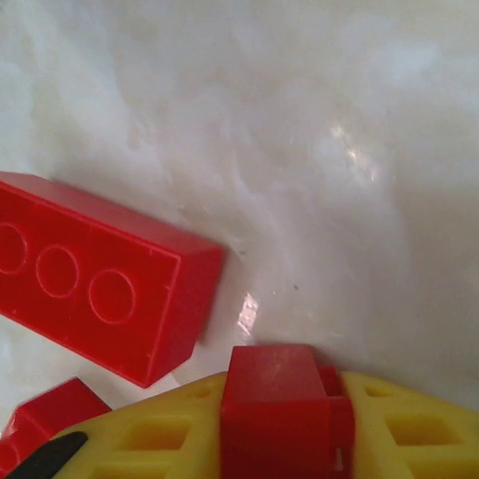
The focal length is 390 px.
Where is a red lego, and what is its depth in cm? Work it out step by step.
Location: (277, 399)
Edges: (221, 411), (351, 411)
Apparent size = 351 - 221 = 130 px
Real size ≈ 2.4 cm
Distance = focal length · real size / apparent size = 390 · 2.4 / 130 = 7.2 cm
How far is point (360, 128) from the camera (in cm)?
9.1
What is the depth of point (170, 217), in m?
0.107
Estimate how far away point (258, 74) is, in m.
0.097
